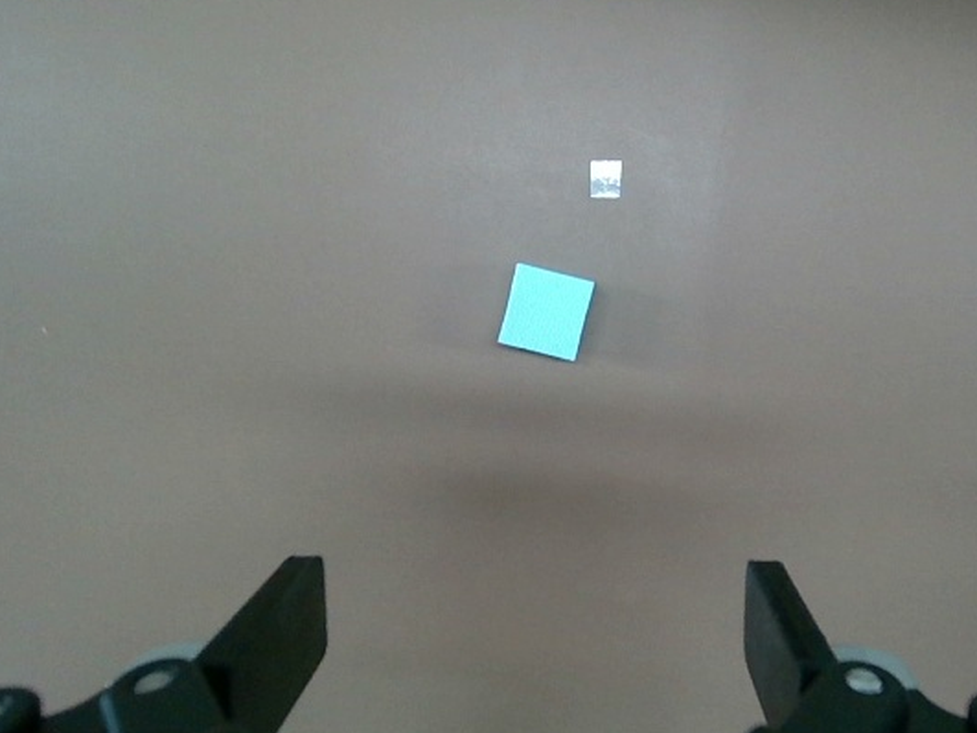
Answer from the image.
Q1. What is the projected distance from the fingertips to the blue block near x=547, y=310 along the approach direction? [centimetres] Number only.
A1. 36.7

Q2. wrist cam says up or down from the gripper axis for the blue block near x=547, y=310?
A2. up

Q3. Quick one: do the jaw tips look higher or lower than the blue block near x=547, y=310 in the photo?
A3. lower

